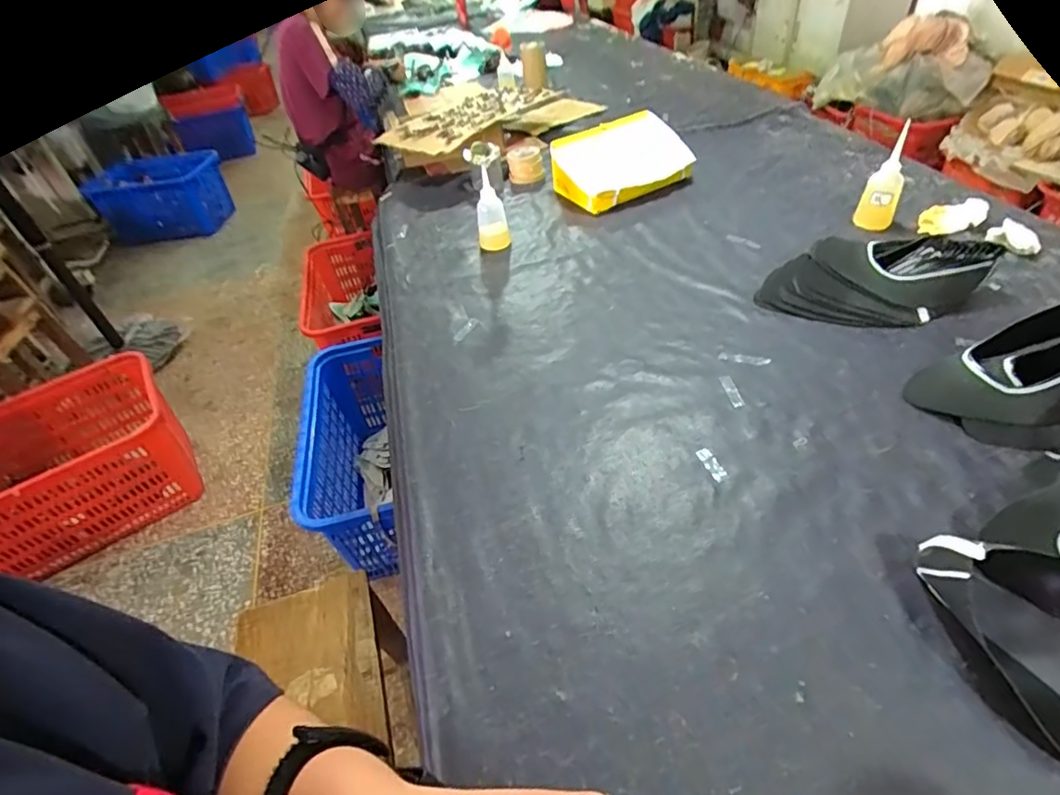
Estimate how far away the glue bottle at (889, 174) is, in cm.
99.5
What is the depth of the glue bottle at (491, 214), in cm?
113.4
